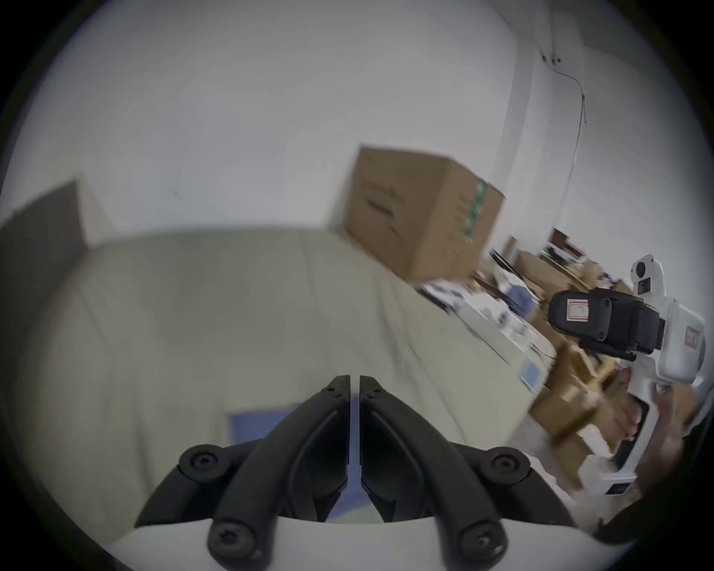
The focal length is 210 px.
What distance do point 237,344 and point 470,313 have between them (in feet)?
2.300

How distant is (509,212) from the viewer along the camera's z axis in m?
2.000

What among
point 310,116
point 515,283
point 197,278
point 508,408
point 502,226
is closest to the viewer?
point 508,408

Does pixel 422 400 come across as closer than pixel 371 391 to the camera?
No

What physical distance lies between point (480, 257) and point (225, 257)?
1.207 metres

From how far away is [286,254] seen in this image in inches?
31.12

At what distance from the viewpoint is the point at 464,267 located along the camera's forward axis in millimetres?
990

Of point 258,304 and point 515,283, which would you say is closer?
point 258,304

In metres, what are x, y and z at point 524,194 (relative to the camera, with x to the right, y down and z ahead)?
(2.073, -1.143, 1.927)

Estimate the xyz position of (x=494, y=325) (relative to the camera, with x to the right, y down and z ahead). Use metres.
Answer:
(0.446, 0.126, 0.589)

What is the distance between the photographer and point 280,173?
0.895m

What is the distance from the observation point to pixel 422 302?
72.3cm

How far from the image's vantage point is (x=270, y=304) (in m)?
0.523

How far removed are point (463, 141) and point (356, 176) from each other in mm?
984

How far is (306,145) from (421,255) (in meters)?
0.766

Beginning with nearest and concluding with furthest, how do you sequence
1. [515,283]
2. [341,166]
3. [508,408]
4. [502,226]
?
[508,408] < [515,283] < [341,166] < [502,226]

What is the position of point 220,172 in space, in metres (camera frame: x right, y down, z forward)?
(-0.623, -0.521, 0.740)

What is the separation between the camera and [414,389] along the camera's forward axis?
15.81 inches

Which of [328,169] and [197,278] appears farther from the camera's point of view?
[328,169]

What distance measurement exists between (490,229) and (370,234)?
633 mm

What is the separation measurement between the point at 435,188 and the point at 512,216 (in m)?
2.228

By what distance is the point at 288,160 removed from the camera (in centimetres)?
87.7

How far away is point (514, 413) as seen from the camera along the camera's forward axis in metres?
0.366
